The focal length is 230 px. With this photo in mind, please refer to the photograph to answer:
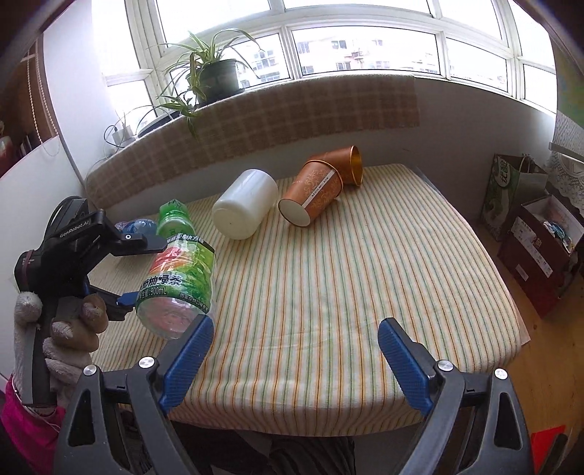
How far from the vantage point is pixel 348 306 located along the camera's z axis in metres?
0.215

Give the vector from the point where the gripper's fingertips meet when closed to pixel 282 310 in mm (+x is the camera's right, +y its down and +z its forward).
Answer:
(-12, 22, 99)

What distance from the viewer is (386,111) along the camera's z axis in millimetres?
378

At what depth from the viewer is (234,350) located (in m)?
0.204

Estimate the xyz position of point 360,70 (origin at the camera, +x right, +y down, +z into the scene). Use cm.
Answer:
(36.5, -99.3, 87.8)

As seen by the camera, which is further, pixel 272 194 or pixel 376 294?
pixel 272 194

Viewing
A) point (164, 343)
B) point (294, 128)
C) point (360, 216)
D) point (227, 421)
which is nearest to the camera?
point (227, 421)

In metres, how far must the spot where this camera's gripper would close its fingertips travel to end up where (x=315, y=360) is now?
0.081

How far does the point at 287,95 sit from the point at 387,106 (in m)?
0.209

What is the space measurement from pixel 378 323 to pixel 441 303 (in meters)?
0.072

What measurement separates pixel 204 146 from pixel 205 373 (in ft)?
1.468

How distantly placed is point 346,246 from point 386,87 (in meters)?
0.362

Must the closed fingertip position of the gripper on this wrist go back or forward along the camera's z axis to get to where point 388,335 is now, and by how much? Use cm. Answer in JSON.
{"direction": "back", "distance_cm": 3.3}

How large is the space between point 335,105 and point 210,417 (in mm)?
541

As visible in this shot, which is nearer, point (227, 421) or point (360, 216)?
point (227, 421)

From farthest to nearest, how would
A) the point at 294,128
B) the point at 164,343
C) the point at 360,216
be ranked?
the point at 294,128 → the point at 360,216 → the point at 164,343

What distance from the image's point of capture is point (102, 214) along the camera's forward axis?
0.123 metres

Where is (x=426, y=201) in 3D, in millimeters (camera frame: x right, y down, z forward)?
(211, -83, 304)

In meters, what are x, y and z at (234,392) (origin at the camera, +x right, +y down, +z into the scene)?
(-0.053, 0.125, 0.169)

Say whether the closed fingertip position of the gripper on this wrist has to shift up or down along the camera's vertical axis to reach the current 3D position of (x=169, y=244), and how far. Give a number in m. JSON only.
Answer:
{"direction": "up", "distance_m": 0.046}

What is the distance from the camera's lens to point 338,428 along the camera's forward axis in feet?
0.530

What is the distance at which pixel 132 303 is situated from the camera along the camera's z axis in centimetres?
20.7

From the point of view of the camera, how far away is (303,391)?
164 mm

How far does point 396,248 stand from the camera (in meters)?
0.255

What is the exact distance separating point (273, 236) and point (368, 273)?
0.143 m

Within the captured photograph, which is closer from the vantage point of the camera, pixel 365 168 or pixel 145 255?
pixel 145 255

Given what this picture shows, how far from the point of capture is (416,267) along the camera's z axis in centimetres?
22.8
